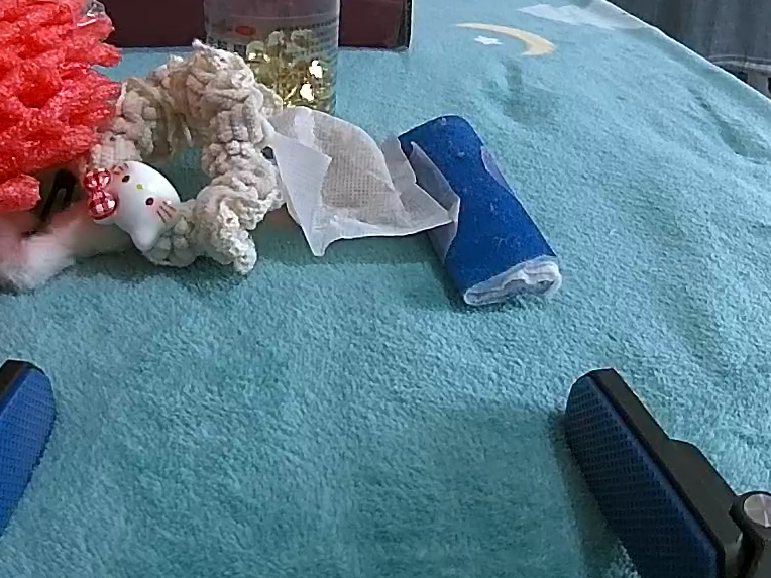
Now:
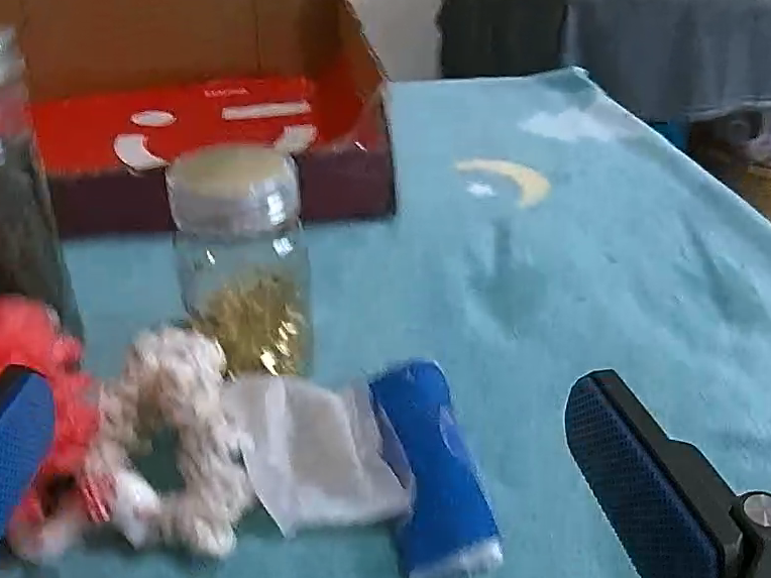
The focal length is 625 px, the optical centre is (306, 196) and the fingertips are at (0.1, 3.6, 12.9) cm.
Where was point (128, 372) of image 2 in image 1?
[153, 78]
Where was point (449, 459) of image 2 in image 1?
[493, 184]
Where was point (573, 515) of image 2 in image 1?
[627, 269]
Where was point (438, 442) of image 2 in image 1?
[479, 170]
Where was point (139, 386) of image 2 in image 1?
[164, 86]
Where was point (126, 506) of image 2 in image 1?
[139, 195]
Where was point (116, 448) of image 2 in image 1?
[131, 146]
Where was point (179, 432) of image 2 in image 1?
[207, 122]
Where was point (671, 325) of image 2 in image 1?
[689, 147]
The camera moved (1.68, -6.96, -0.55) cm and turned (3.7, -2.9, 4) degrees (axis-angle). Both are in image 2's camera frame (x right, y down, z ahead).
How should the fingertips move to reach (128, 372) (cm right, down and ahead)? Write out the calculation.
Same point in image 1: (153, 78)
Lens distortion: small
Without the rotation = (153, 78) rotated by (-3.7, 2.9, -4) degrees = (181, 130)
Disparity in y = 130 - 372 = -242 px
Pixels from centre = 130 - 196 = -66 px
Depth = (focal length * move down - pixels from centre * move ahead) / disparity = (625 * (-6.96) - (-66) * (-0.55)) / (-242) = (-4350 - 36.3) / (-242) = -4386.3 / (-242) = 18.1 cm
Right of the camera ~ -5.5 cm
Down from the camera ~ 5.4 cm
Offset = (right, down, depth) - fingertips = (-5.5, 5.4, 18.1) - (0.1, 3.6, 12.9) = (-5.6, 1.8, 5.2) cm
Between the fingers? no
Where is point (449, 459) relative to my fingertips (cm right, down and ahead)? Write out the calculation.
Same point in image 1: (493, 184)
Lens distortion: too large to triangulate
Depth ~ 16.0 cm
Right of the camera ~ 4.0 cm
Down from the camera ~ 7.3 cm
Offset = (right, down, depth) - fingertips = (4.0, 7.3, 16.0) - (0.1, 3.6, 12.9) = (3.9, 3.7, 3.1) cm
Between the fingers? no
